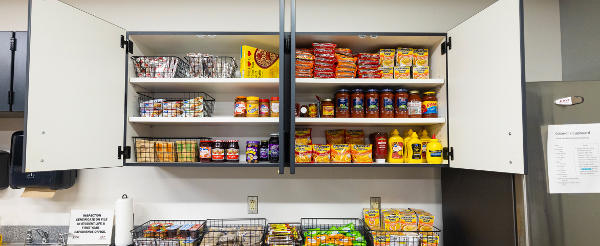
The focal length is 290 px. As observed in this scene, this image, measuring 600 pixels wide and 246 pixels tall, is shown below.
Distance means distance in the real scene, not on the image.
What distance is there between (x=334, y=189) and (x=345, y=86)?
30.0 inches

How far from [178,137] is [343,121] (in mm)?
1191

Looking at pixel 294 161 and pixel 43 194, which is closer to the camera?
pixel 294 161

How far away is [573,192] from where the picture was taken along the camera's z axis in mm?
1496

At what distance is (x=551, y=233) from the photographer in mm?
1485

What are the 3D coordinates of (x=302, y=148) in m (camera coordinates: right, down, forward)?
(0.02, 0.16, 1.79)

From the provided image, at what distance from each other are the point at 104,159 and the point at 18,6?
1.59 meters

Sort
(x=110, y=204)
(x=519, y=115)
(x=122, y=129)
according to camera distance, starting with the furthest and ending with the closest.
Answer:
(x=110, y=204)
(x=122, y=129)
(x=519, y=115)

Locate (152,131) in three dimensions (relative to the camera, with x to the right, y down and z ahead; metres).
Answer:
(-1.07, 0.06, 2.10)

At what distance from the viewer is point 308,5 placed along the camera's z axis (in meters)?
2.27

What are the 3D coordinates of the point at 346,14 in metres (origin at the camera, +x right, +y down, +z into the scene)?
(0.36, -0.84, 2.27)

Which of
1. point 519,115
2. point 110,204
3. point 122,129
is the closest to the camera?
point 519,115

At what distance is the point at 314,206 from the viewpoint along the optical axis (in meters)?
2.17

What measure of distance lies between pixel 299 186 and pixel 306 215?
216 mm

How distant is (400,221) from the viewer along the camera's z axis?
1.87 m

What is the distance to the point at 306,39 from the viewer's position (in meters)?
1.90

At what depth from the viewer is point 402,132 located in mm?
2177

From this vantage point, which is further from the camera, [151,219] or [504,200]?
[151,219]

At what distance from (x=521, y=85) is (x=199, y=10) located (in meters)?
2.09

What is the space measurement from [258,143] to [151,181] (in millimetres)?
928

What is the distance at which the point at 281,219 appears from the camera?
2155 mm

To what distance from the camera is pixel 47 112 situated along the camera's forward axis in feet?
4.48
